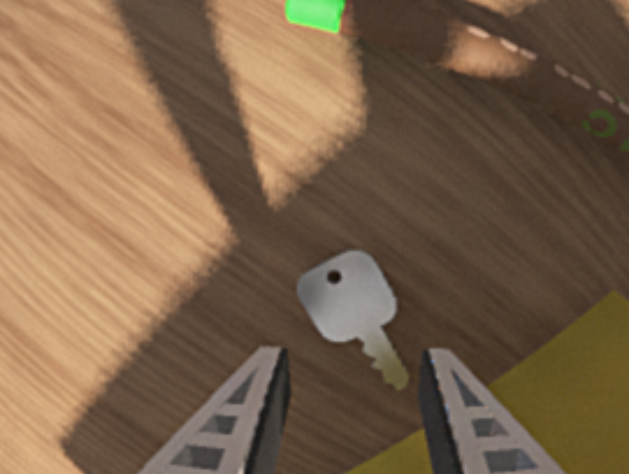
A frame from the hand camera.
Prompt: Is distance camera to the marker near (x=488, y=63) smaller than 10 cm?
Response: yes

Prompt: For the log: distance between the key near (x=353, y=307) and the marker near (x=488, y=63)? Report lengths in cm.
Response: 7.0 cm

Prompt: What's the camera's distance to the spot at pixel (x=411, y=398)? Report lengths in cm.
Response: 11.4 cm

